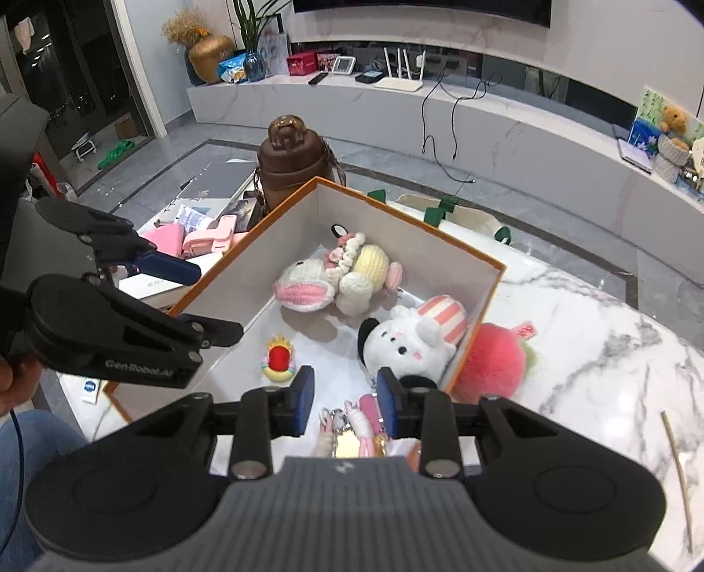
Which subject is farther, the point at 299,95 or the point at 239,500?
the point at 299,95

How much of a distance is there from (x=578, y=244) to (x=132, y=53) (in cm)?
285.7

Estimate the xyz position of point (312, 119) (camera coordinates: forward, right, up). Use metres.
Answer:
(1.511, -0.179, 0.901)

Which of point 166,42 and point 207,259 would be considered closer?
point 207,259

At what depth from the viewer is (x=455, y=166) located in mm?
1274

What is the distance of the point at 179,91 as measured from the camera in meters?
1.942

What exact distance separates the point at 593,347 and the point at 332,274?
336mm

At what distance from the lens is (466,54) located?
108.0cm

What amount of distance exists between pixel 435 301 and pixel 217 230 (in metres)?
0.334

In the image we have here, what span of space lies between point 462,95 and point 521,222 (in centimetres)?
57.6

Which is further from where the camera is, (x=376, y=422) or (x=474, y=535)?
(x=376, y=422)

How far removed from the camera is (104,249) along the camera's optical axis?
0.151 metres

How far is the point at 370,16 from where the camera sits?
1.133 m

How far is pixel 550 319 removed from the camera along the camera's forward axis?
362 mm

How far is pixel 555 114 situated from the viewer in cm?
101.5

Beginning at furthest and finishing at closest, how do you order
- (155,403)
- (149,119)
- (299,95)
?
(149,119)
(299,95)
(155,403)

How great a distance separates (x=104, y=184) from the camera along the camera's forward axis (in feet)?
5.683

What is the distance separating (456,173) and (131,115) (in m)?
2.657

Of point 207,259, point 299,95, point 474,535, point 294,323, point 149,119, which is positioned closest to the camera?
point 474,535

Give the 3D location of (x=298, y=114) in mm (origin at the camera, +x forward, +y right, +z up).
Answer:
(1538, -256, 952)

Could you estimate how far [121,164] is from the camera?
189.2 cm

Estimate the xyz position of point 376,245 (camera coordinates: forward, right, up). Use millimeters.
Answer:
(353, 32, 54)

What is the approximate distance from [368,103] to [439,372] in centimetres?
135.2
